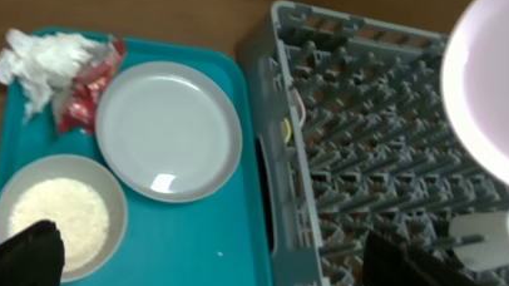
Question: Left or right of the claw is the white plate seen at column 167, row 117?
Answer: Left.

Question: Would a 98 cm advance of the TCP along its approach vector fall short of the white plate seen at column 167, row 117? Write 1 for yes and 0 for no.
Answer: 0

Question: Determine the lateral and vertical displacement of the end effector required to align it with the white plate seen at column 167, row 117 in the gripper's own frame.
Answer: Left by 6.1 cm; down by 18.3 cm.

